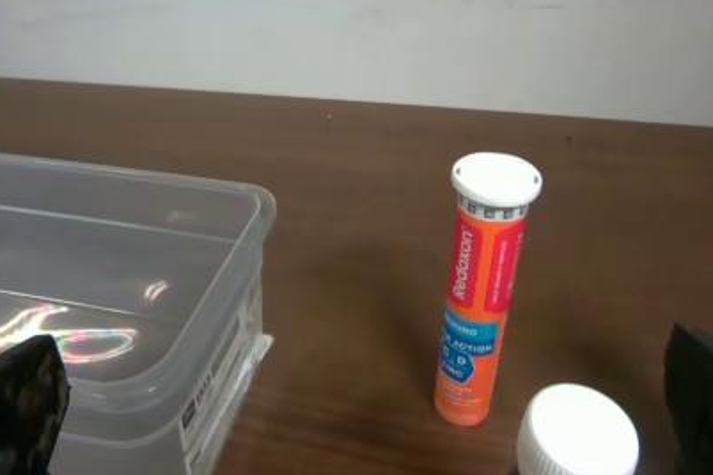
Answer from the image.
1. In the displayed image, does the white cap located at column 579, row 440 lie down or up relative to the container located at column 495, row 178?
down
2. Should the gripper move to the right or to the left in order to pull away from the white cap located at column 579, row 440?
left
3. To reach the white cap located at column 579, row 440, which is stationary, would the container located at column 495, row 178 move closer to the camera or farther from the camera?
closer
4. Answer left or right: which side of the hand is the container located at column 495, row 178 on in the photo?
right
